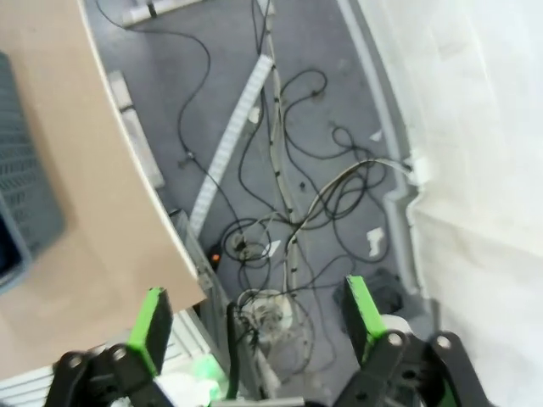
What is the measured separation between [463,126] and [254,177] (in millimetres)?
859

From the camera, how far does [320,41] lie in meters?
1.204

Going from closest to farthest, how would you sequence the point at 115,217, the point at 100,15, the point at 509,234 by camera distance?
1. the point at 115,217
2. the point at 509,234
3. the point at 100,15

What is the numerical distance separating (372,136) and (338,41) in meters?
0.464

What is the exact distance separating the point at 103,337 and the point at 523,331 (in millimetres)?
1315

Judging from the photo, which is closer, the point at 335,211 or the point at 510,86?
the point at 510,86

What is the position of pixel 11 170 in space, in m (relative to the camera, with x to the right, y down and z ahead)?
(-0.273, -0.045, 0.239)

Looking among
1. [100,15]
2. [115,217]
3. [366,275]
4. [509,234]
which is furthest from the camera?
[366,275]

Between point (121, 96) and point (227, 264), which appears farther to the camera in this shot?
point (227, 264)

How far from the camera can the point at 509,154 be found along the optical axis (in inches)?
31.50

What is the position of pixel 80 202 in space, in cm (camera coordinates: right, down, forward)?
(-24.3, -1.3, 34.2)

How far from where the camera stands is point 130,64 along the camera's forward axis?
106.5 cm

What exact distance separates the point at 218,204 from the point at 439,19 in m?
1.123

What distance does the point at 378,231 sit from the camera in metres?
1.462

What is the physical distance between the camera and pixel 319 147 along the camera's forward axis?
4.290 ft

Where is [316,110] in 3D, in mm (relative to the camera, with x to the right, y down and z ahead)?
(196, -439, 1271)

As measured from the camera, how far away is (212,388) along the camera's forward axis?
56.9 cm

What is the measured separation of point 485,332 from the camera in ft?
3.516

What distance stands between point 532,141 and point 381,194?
796 millimetres

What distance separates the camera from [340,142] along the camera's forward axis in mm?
1322

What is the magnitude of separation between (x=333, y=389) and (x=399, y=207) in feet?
3.802

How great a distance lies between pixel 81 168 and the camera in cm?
33.3

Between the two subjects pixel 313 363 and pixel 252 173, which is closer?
pixel 252 173
